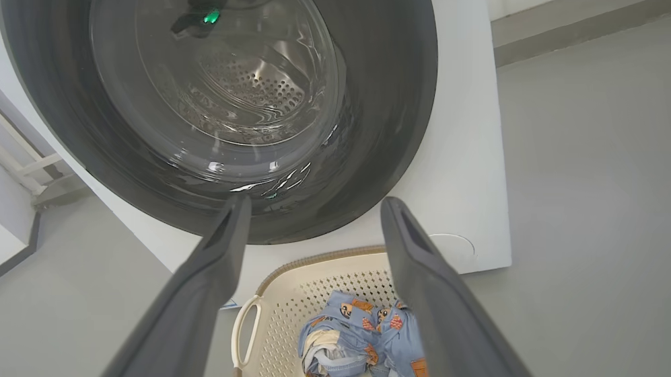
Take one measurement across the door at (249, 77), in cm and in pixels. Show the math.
True span ≈ 45.3 cm
Edges: (19, 77), (437, 77)
Span in pixels = 437 - 19 = 418 px
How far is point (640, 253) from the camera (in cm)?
48.1
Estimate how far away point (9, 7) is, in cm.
33.4
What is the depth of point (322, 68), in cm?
39.0
